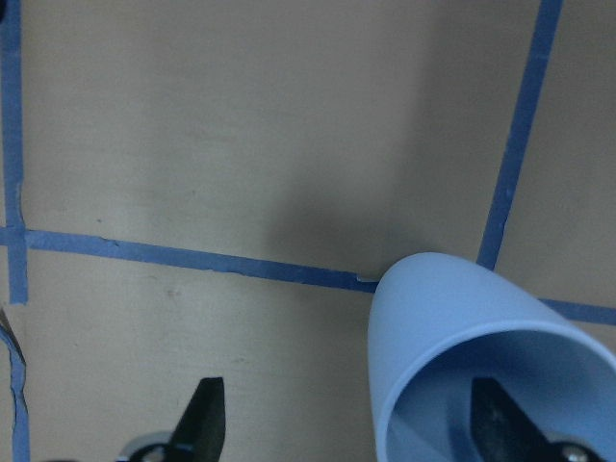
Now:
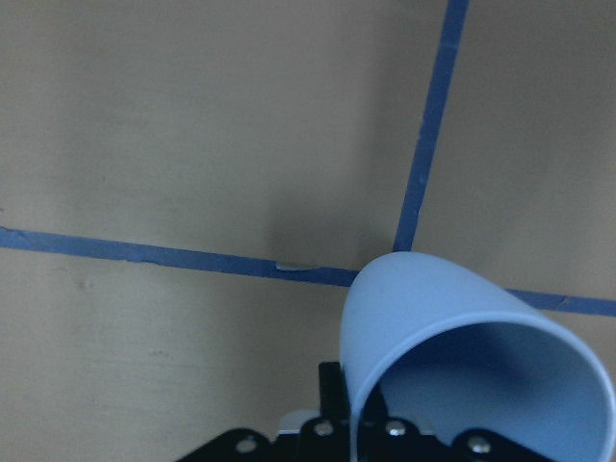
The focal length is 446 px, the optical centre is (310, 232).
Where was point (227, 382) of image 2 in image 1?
[305, 391]
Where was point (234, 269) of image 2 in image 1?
[315, 280]
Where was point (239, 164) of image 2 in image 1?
[323, 177]
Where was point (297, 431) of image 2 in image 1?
on the gripper
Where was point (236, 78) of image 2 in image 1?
[323, 93]
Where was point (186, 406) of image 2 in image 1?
[264, 413]
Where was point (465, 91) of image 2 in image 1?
[556, 102]
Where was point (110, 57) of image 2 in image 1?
[203, 76]
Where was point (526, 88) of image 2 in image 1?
out of view
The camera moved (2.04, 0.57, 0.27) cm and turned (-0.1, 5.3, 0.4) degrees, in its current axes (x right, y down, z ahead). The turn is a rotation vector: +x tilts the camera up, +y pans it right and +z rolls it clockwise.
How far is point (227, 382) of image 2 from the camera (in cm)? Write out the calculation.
Match in image 1: (305, 391)
Lens distortion: small
Without the rotation = (305, 391) rotated by (0.1, -5.3, -0.4) degrees = (265, 391)
Shift in x = 265 - 227 = 38 px
Pixels from centre = 265 - 310 = -45 px
Depth = (focal length * move right - pixels from centre * move ahead) / shift = (446 * 2.04 - (-45) * 0.27) / 38 = (909.84 - (-12.15)) / 38 = 921.99 / 38 = 24.3 cm
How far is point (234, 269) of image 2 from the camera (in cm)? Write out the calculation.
Match in image 1: (315, 280)
Lens distortion: small
Without the rotation = (315, 280) rotated by (0.1, -5.3, -0.4) degrees = (274, 279)
Shift in x = 274 - 234 = 40 px
Pixels from centre = 274 - 310 = -36 px
Depth = (focal length * move right - pixels from centre * move ahead) / shift = (446 * 2.04 - (-36) * 0.27) / 40 = (909.84 - (-9.72)) / 40 = 919.56 / 40 = 23.0 cm
